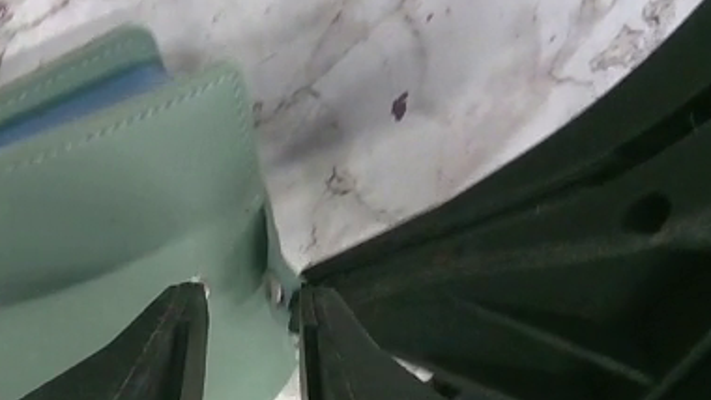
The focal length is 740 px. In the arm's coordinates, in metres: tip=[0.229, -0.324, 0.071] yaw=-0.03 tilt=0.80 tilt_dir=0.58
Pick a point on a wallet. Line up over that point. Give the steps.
Wallet: at (98, 184)
Where the gripper would land: (171, 249)
Gap right in the picture ≈ -0.015 m
Gap up in the picture ≈ 0.021 m
Picture right, in the arm's axes = (cos(yaw), sin(yaw)) = (cos(-0.03), sin(-0.03)) = (1.000, -0.030)
Picture up, in the arm's axes = (-sin(yaw), cos(yaw)) = (0.030, 1.000)
Move = gap right · picture right + gap up · picture up = -0.015 · (1.000, -0.030) + 0.021 · (0.030, 1.000) = (-0.014, 0.021) m
New position = tip + move = (0.229, -0.324) + (-0.014, 0.021) = (0.215, -0.303) m
Length of the move = √((-0.014)² + 0.021²) = 0.025 m
Already lined up (within 0.02 m)? 0.025 ≥ 0.02, so no
